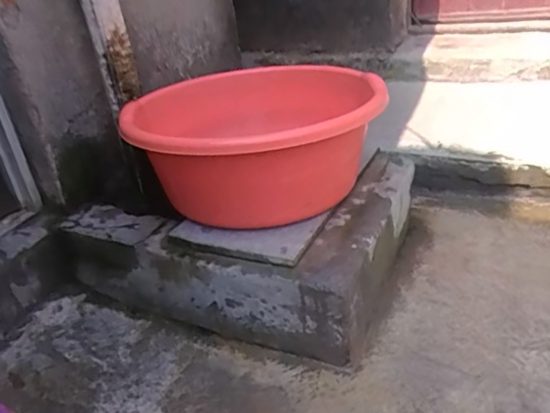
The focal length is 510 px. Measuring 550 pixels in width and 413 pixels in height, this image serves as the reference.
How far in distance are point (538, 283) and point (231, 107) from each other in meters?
0.863

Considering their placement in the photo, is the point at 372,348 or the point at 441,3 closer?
the point at 372,348

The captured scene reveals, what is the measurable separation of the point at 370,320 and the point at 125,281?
0.544 metres

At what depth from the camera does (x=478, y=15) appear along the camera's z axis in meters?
2.107

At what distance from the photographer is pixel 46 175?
3.859 feet

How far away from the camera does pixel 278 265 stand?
96.2cm

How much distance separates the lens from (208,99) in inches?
51.86

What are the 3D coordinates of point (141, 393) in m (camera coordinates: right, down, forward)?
(-0.252, 0.354, 0.965)

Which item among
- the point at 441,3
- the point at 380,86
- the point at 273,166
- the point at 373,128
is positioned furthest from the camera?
the point at 441,3

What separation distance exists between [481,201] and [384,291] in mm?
493

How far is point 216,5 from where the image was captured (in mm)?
1650

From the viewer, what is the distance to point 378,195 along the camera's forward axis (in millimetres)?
1185

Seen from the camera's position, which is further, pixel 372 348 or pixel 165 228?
pixel 165 228

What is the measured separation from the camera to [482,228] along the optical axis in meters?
1.364

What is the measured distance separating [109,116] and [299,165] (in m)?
0.609

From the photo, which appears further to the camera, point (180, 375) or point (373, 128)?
point (373, 128)

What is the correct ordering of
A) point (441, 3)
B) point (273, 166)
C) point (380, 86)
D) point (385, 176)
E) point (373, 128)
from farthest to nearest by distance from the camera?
point (441, 3) → point (373, 128) → point (385, 176) → point (380, 86) → point (273, 166)

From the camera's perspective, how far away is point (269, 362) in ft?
3.323

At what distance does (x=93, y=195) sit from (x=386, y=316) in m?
0.779

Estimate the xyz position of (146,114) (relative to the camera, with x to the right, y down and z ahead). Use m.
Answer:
(-0.309, -0.221, 1.230)

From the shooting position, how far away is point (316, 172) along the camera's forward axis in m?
0.978

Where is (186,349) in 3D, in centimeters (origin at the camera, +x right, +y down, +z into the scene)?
(-18.3, 29.7, 105.9)

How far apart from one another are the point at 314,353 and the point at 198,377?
0.230m
